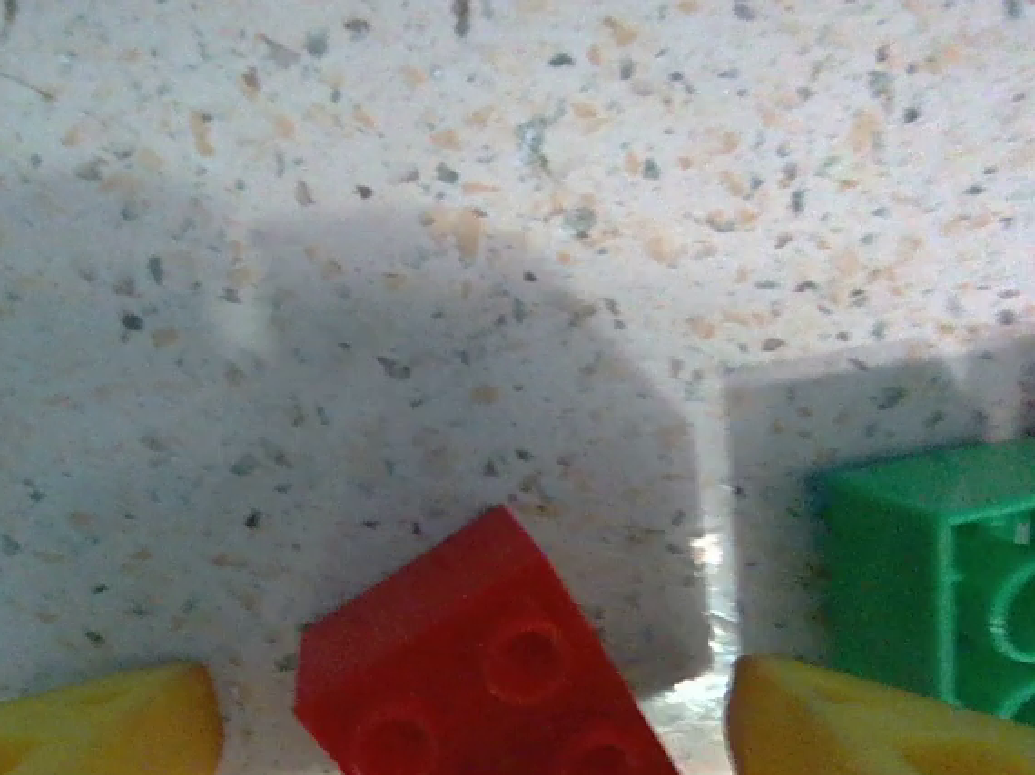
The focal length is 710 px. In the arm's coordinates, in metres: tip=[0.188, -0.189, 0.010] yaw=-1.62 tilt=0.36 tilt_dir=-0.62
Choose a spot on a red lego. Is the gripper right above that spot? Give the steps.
Red lego: pixel (463, 694)
Going straight down, the gripper lands at: (463, 694)
Gap right in the picture ≈ -0.002 m
Gap up in the picture ≈ 0.010 m
Picture right, in the arm's axes = (cos(yaw), sin(yaw)) = (cos(-1.62), sin(-1.62)) = (-0.049, -0.999)
Picture up, in the arm's axes = (-sin(yaw), cos(yaw)) = (0.999, -0.049)
Move = gap right × picture right + gap up × picture up = -0.002 × (-0.049, -0.999) + 0.010 × (0.999, -0.049) = (0.010, 0.002) m
New position = tip + move = (0.188, -0.189) + (0.010, 0.002) = (0.198, -0.187) m
Distance to move = √(0.010² + 0.002²) = 0.010 m
Lined up (within 0.02 m)? 0.010 < 0.02, so yes
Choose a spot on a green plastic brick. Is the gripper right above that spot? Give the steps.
Green plastic brick: pixel (928, 543)
Going straight down, the gripper lands at: (463, 694)
Gap right in the picture ≈ 0.050 m
Gap up in the picture ≈ 0.024 m
Picture right, in the arm's axes = (cos(yaw), sin(yaw)) = (cos(-1.62), sin(-1.62)) = (-0.049, -0.999)
Picture up, in the arm's axes = (-sin(yaw), cos(yaw)) = (0.999, -0.049)
Move = gap right × picture right + gap up × picture up = 0.050 × (-0.049, -0.999) + 0.024 × (0.999, -0.049) = (0.022, -0.051) m
New position = tip + move = (0.188, -0.189) + (0.022, -0.051) = (0.210, -0.240) m
Distance to move = √(0.022² + (-0.051)²) = 0.056 m
Lined up (within 0.02 m)? 0.056 ≥ 0.02, so no
